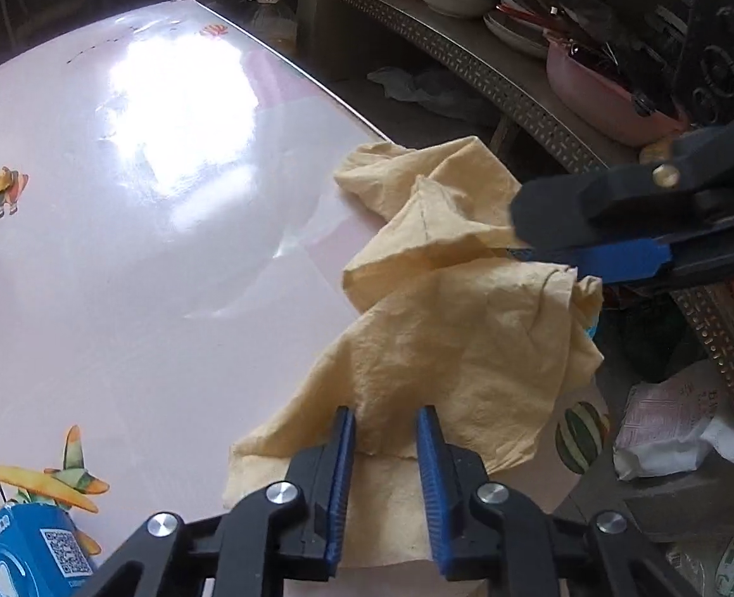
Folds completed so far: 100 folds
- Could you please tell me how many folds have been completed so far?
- So far, 100 folds have been completed.
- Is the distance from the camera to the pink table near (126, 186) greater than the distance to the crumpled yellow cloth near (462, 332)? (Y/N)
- Y
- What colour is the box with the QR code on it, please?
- Blue
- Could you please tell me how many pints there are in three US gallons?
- 24 pints
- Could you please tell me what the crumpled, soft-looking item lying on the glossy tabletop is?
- A piece of cloth
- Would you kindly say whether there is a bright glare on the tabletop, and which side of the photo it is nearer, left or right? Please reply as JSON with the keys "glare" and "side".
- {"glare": true, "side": "left"}
